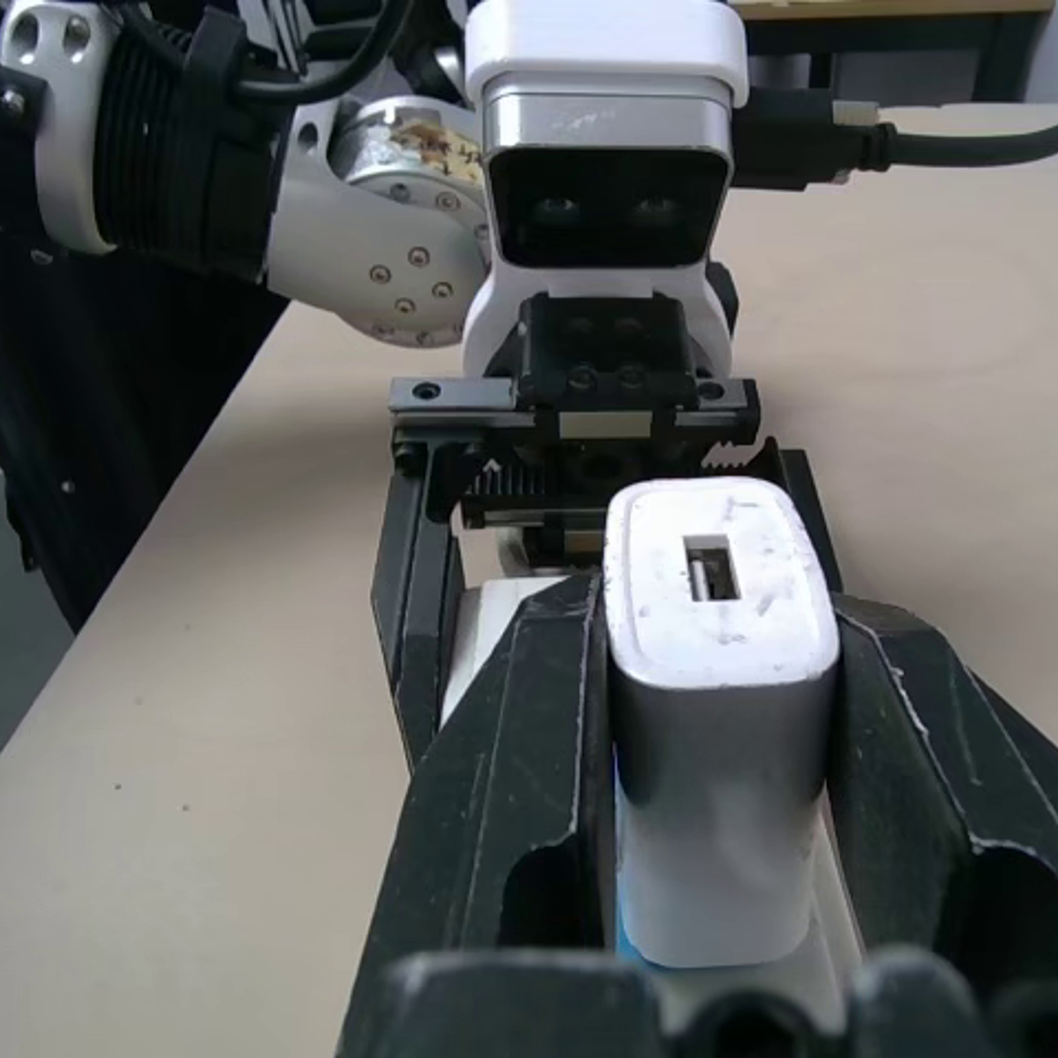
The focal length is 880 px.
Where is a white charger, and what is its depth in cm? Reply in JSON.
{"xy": [719, 730], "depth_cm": 8.2}
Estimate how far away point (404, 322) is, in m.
0.247
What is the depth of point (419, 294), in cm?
23.9
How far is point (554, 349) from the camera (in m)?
0.174
